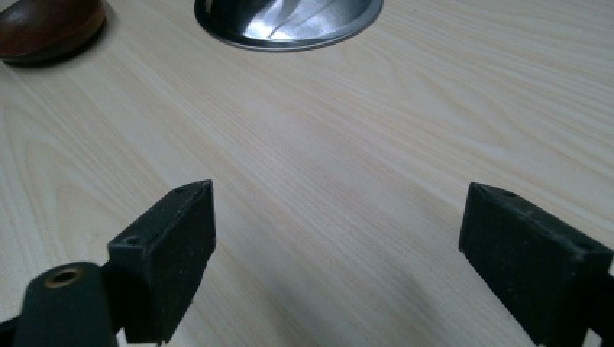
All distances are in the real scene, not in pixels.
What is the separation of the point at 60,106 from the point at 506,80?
0.27 metres

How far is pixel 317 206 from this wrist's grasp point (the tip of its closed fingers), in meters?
0.03

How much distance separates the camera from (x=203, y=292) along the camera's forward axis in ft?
0.40

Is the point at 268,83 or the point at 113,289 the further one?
the point at 268,83

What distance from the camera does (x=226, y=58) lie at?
0.21m

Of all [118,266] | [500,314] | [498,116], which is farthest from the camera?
[498,116]

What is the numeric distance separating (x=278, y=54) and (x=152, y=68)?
83mm

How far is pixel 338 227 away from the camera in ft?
0.45

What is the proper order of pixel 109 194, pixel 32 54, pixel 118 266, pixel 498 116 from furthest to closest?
pixel 32 54 > pixel 498 116 > pixel 109 194 > pixel 118 266

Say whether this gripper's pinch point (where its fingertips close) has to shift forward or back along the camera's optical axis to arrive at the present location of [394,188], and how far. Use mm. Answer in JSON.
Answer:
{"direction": "forward", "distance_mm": 35}

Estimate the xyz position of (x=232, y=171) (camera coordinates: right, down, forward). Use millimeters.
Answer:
(-37, -1, 156)

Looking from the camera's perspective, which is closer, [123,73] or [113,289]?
[113,289]

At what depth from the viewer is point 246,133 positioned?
0.17 m

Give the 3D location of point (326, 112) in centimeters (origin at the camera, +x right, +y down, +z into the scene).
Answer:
(1.1, -3.4, 17.7)

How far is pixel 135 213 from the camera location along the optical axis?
0.14 metres

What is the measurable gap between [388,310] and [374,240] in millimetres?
28

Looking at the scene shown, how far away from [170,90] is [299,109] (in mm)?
82

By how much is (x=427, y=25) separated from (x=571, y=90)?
0.324ft

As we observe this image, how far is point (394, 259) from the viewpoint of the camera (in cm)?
12.8

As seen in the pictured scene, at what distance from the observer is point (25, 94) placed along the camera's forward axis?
0.20m

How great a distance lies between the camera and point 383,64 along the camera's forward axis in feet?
0.66

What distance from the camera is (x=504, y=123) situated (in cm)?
16.9

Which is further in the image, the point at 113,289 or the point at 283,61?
the point at 283,61

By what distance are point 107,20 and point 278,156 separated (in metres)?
0.20

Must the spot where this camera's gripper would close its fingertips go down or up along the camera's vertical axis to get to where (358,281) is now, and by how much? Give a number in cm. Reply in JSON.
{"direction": "down", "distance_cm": 3.6}

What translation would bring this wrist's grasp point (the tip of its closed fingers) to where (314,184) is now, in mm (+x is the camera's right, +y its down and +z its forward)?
(-5, -1, 37)

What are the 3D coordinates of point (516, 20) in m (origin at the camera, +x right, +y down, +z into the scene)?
(0.151, -0.110, 0.224)
